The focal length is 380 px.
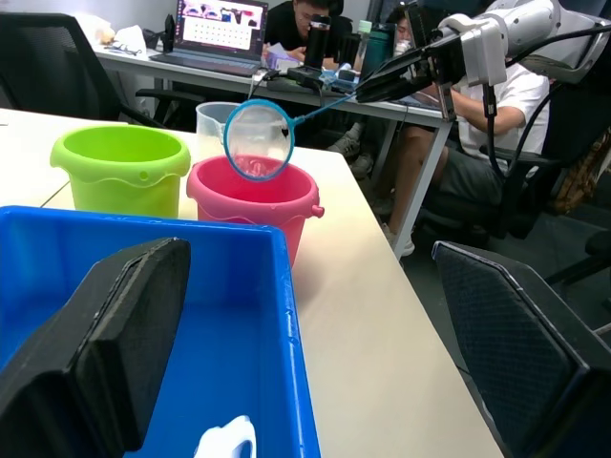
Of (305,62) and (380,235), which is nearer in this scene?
(380,235)

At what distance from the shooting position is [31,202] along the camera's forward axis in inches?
16.86

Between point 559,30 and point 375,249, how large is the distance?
0.940ft

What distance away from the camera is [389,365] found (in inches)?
11.94

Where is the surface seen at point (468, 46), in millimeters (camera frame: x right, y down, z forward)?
(143, -155, 318)

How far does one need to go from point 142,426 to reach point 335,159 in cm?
68.1

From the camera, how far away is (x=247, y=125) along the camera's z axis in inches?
14.05

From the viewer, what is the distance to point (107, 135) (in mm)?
388

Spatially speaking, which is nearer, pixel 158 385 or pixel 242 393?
pixel 158 385

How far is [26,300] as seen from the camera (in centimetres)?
26.6

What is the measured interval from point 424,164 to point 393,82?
1094mm

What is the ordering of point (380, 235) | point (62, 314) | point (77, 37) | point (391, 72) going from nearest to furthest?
point (62, 314) < point (391, 72) < point (380, 235) < point (77, 37)

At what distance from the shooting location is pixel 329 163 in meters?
0.701

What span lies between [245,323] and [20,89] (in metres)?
1.011

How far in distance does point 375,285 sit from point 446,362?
10.7cm

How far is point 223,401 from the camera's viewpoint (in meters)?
0.232

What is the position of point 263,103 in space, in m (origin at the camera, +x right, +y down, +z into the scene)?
(-0.037, -0.115, 0.349)

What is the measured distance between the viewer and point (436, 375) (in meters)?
0.303

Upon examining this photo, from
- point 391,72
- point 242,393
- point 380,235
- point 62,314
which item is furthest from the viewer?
point 380,235

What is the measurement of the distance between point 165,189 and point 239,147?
0.258 ft

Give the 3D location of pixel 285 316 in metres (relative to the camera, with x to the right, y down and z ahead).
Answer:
(-0.010, 0.051, 0.214)

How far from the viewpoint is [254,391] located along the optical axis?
241mm

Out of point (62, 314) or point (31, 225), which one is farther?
point (31, 225)
